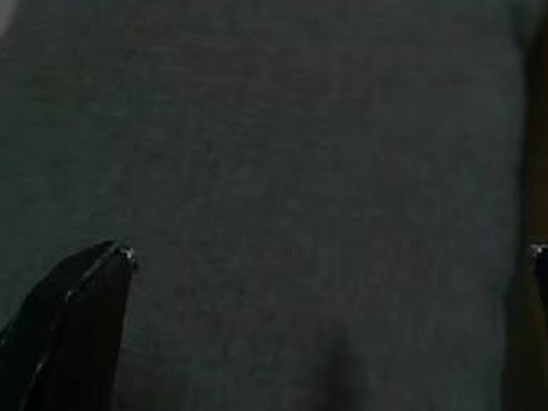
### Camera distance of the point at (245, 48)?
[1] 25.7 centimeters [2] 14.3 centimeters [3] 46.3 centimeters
[1] 25.7 centimeters

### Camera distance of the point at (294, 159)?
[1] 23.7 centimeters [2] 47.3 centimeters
[1] 23.7 centimeters

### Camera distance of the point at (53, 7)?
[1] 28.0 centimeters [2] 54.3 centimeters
[1] 28.0 centimeters

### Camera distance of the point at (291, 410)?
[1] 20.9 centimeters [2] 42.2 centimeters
[1] 20.9 centimeters

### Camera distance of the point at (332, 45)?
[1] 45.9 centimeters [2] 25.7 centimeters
[2] 25.7 centimeters

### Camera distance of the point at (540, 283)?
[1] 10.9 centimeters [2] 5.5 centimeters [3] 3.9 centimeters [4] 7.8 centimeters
[1] 10.9 centimeters

